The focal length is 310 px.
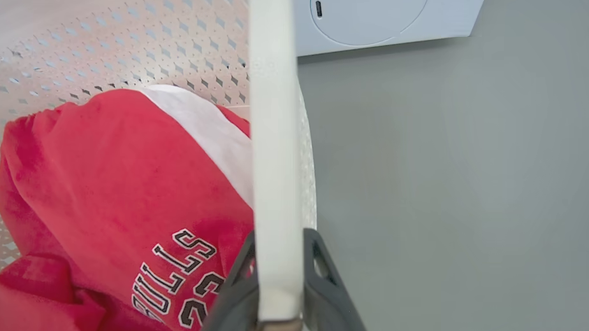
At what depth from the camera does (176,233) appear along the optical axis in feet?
0.484

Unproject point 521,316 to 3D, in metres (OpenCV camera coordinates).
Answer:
(0.135, 0.090, 0.179)

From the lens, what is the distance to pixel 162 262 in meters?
0.142

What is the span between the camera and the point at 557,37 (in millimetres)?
233

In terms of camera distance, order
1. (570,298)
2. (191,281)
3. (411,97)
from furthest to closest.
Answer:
(411,97), (570,298), (191,281)

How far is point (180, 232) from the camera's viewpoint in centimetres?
14.8

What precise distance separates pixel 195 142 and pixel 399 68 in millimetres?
171

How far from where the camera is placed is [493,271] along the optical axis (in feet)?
0.630

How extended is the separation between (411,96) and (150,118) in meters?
0.183

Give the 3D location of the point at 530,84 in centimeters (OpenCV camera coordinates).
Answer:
(16.0, -5.5, 22.7)

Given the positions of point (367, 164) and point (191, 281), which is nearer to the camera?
point (191, 281)

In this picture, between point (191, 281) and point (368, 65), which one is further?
point (368, 65)

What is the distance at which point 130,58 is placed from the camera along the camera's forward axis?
22.2cm

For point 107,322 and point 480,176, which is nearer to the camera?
point 107,322

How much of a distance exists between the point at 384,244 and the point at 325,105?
0.117 meters

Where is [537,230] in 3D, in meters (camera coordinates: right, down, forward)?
(0.150, 0.040, 0.194)

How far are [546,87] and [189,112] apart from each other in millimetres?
233

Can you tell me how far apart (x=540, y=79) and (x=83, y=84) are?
0.321 m

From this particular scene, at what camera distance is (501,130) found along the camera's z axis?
0.221 metres

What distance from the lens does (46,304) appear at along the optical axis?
5.78 inches

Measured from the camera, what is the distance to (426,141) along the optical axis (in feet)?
0.761

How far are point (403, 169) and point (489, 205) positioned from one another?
59 millimetres

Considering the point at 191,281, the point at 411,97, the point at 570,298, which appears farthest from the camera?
the point at 411,97
